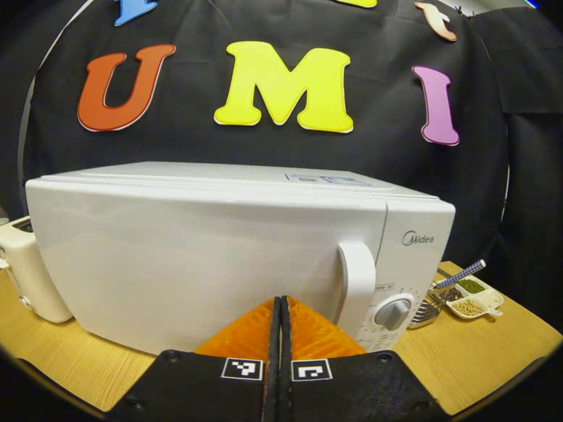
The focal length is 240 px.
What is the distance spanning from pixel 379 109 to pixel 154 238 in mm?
597

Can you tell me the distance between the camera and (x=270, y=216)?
133 millimetres

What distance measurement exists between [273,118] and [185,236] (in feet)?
1.50

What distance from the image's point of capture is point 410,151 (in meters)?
0.53

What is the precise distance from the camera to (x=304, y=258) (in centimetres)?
14.2

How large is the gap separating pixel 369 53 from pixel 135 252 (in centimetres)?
73.5

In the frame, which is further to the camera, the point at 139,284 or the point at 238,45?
the point at 238,45

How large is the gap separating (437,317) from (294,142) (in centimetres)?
50.6

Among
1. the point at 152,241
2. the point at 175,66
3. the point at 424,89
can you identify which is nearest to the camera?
the point at 152,241

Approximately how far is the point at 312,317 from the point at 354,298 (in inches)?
1.11

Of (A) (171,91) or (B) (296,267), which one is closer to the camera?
(B) (296,267)

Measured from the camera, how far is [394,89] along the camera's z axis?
499mm

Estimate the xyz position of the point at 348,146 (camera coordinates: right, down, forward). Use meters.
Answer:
(0.164, -0.178, 0.527)

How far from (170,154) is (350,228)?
491 mm

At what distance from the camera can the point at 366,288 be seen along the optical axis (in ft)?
0.41

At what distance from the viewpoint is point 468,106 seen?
51.6 cm

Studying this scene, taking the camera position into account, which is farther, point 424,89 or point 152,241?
point 424,89

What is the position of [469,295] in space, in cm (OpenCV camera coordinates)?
(35.4, 19.2, 30.6)

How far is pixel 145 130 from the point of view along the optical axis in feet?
1.52

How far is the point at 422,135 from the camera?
52.0cm

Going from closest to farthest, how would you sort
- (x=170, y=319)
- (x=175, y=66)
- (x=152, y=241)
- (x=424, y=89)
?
(x=152, y=241), (x=170, y=319), (x=175, y=66), (x=424, y=89)

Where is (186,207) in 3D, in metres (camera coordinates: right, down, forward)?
(-0.056, -0.002, 0.128)

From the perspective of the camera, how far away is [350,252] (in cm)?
13.5
